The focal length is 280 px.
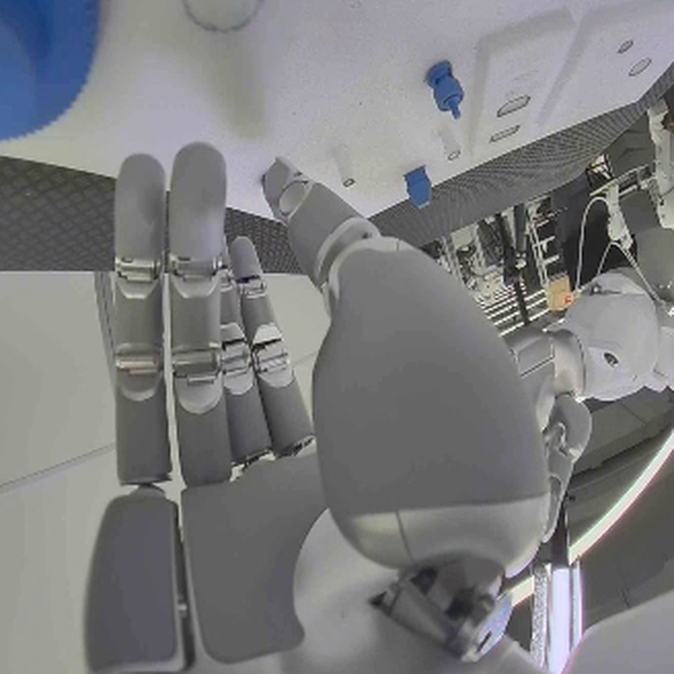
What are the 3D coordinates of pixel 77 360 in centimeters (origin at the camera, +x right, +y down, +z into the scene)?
(-77.4, 8.6, 61.0)

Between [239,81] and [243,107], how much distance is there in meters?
0.01

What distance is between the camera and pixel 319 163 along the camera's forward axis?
15.7 centimetres

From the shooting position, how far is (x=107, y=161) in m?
0.09

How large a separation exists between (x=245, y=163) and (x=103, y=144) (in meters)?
0.07

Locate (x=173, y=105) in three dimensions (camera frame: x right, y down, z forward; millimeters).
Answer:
(-62, -68, 77)

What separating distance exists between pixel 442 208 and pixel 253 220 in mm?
287

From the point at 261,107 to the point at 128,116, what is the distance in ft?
0.18

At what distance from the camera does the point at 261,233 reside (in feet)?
0.79

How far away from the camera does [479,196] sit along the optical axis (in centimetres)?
36.4

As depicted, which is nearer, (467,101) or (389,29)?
(389,29)

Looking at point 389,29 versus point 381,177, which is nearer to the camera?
point 389,29

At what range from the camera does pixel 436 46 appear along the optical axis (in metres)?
0.09

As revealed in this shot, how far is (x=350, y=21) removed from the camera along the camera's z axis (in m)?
0.07

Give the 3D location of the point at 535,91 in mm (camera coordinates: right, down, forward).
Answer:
(128, -118, 119)

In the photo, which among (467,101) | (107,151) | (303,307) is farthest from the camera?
(303,307)

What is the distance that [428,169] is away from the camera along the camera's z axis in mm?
217

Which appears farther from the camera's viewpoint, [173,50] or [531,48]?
[531,48]

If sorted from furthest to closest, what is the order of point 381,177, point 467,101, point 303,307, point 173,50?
point 303,307, point 381,177, point 467,101, point 173,50

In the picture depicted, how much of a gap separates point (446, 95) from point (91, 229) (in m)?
0.21

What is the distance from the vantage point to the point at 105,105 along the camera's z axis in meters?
0.06

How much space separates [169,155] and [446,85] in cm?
13.4

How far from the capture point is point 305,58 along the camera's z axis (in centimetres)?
8.0
